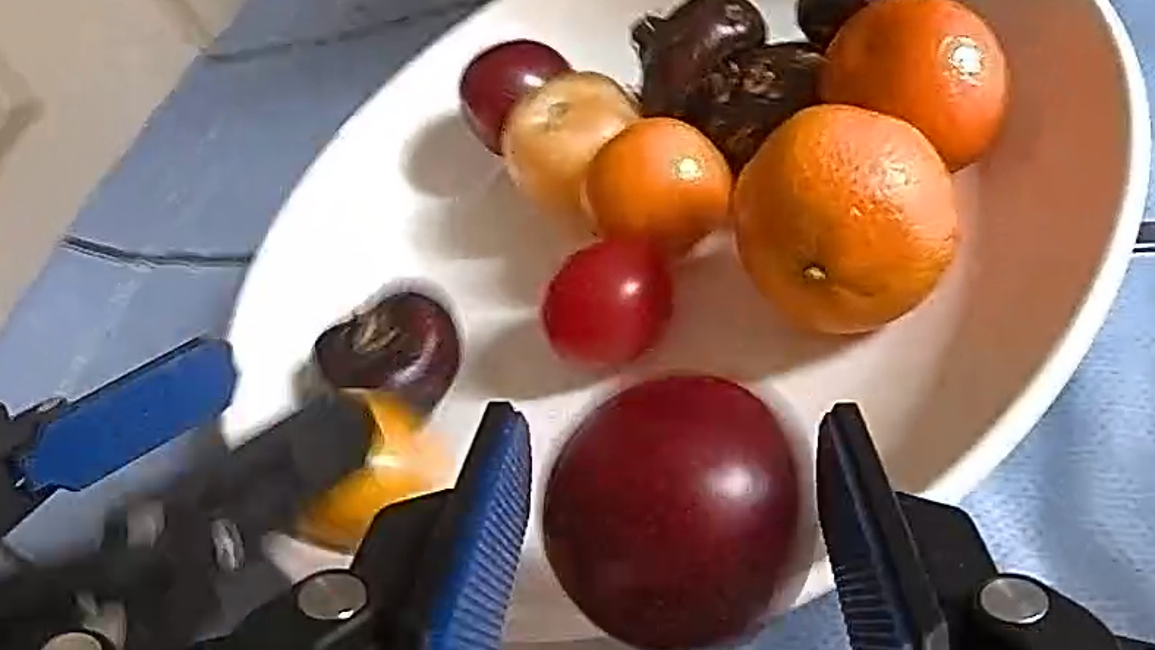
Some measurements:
How far should the white plate at (402, 197) move left/right, up/down and forward/back, in the camera's frame, to reach where the larger-looking orange fruit at (842, 210) is?
[a] left: 0.126 meters, down: 0.003 meters, back: 0.136 meters [b] right: 0.126 meters, down: 0.003 meters, back: 0.136 meters
Answer:
b
Does the larger-looking orange fruit at (842, 210) have a width larger than 0.08 meters?
[a] Yes [b] No
Answer:
b
